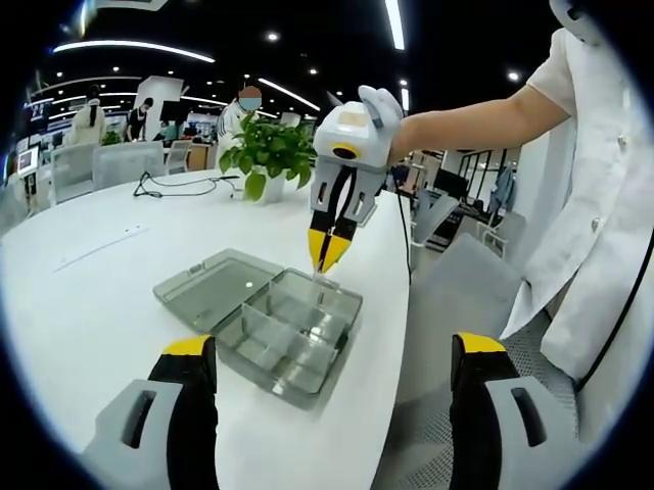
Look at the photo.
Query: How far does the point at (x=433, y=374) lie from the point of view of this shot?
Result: Estimated at 20 centimetres.
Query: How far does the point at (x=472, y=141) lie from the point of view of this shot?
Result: Estimated at 22 centimetres.
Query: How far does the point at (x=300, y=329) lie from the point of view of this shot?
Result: Estimated at 26 centimetres.
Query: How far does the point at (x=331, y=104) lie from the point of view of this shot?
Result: Estimated at 168 centimetres.
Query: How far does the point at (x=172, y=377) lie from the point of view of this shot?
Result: Estimated at 5 centimetres.
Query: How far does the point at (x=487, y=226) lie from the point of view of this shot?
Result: Estimated at 209 centimetres.
